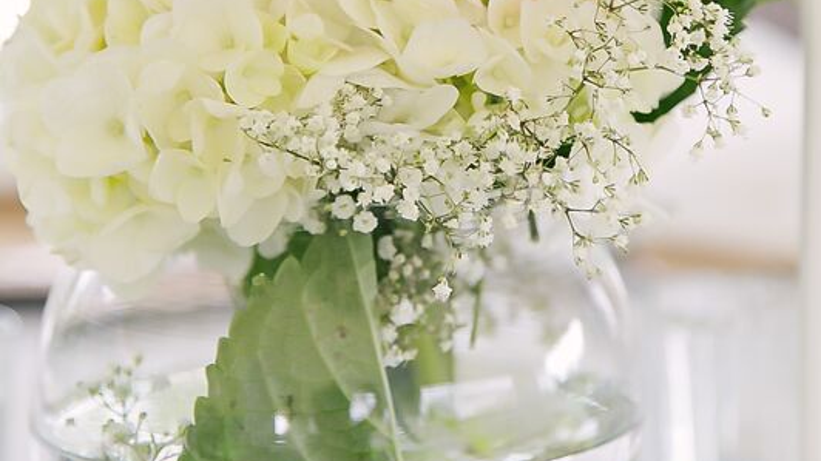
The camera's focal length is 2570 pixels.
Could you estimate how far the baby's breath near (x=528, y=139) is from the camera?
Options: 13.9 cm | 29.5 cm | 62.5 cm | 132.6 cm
62.5 cm
